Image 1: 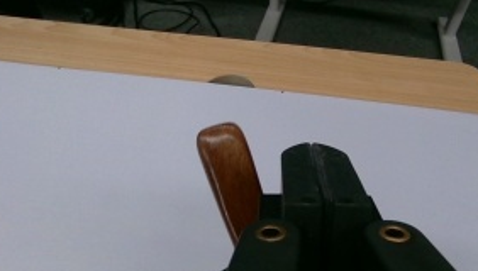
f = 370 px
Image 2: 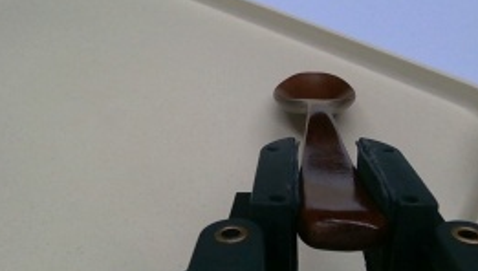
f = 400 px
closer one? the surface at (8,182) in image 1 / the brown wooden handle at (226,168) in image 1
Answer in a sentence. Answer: The nearer one is the brown wooden handle at (226,168) in image 1.
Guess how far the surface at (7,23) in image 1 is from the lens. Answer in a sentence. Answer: The camera is 17.4 in from the surface at (7,23) in image 1.
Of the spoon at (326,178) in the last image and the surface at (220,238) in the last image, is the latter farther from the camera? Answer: nope
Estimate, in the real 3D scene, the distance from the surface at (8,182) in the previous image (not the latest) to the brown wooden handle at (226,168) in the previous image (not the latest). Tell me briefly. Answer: 9.0 in
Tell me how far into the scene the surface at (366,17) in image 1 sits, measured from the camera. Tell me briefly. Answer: Looks like 63.9 in.
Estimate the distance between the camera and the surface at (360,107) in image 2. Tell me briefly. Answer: Around 8.5 in.
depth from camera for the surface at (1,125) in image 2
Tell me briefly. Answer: Somewhere near 8.8 in.
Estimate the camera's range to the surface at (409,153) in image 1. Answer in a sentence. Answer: The surface at (409,153) in image 1 sits about 10.3 in away.
